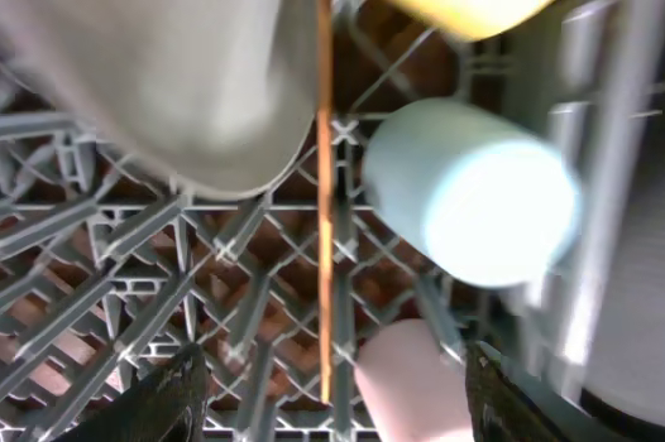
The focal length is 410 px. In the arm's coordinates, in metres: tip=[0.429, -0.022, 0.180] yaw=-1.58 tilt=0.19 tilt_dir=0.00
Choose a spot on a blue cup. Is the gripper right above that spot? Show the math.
Blue cup: pixel (472, 182)
Spot straight below the gripper: (338, 241)
Error right in the image ≈ 0.045 m
Error up in the image ≈ 0.034 m
Image right, in the arm's axes = (cos(yaw), sin(yaw)) = (cos(-1.58), sin(-1.58)) = (-0.009, -1.000)
Image up, in the arm's axes = (-sin(yaw), cos(yaw)) = (1.000, -0.009)
Move = error right * image right + error up * image up = 0.045 * (-0.009, -1.000) + 0.034 * (1.000, -0.009) = (0.034, -0.045) m
Goal = tip + move = (0.429, -0.022) + (0.034, -0.045) = (0.463, -0.067) m
Distance to move = sqrt(0.034^2 + (-0.045)^2) = 0.056 m
Lined up (within 0.02 m)? 0.056 >= 0.02, so no
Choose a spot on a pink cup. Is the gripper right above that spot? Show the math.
Pink cup: pixel (408, 384)
Spot straight below the gripper: (338, 241)
Error right in the image ≈ 0.040 m
Error up in the image ≈ -0.090 m
Image right, in the arm's axes = (cos(yaw), sin(yaw)) = (cos(-1.58), sin(-1.58)) = (-0.009, -1.000)
Image up, in the arm's axes = (-sin(yaw), cos(yaw)) = (1.000, -0.009)
Move = error right * image right + error up * image up = 0.040 * (-0.009, -1.000) + (-0.090) * (1.000, -0.009) = (-0.090, -0.039) m
Goal = tip + move = (0.429, -0.022) + (-0.090, -0.039) = (0.339, -0.061) m
Distance to move = sqrt((-0.090)^2 + (-0.039)^2) = 0.098 m
Lined up (within 0.02 m)? 0.098 >= 0.02, so no
